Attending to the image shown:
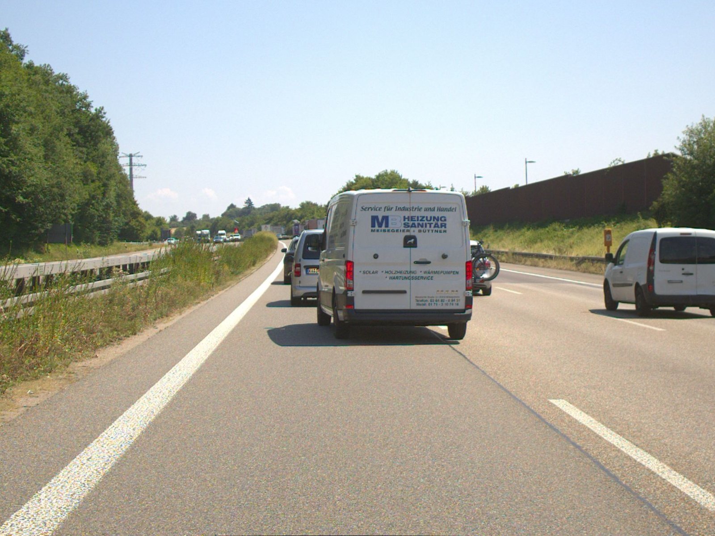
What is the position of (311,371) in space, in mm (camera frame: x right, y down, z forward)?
(-543, 1205, 17884)

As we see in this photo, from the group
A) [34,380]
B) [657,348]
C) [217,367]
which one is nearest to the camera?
[34,380]

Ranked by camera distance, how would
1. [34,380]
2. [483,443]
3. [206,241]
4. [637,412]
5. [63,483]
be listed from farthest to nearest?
1. [206,241]
2. [34,380]
3. [637,412]
4. [483,443]
5. [63,483]

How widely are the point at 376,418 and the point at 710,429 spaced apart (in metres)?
2.83

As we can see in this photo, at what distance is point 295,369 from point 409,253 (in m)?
3.69

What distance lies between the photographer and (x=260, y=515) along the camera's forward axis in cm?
863

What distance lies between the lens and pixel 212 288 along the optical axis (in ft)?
131

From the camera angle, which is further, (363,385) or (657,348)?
(657,348)

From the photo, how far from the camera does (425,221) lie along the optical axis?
21563 mm

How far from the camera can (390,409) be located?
46.1ft

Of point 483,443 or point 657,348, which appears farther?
point 657,348

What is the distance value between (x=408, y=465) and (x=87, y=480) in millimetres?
2245

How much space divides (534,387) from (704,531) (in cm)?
781

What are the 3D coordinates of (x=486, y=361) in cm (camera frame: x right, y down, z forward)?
(165, 119, 1968)

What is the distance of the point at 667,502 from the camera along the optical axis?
9161mm

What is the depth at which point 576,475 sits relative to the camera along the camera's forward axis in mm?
10271

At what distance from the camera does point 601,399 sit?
15092 mm

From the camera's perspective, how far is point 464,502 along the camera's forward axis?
9138 mm

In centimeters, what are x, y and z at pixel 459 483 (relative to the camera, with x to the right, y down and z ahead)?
(65, 137, 982)

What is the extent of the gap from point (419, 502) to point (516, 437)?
10.4 feet

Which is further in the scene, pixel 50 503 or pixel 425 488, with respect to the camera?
pixel 425 488

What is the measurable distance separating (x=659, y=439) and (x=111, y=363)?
940cm

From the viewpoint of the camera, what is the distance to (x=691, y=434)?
12.4 meters
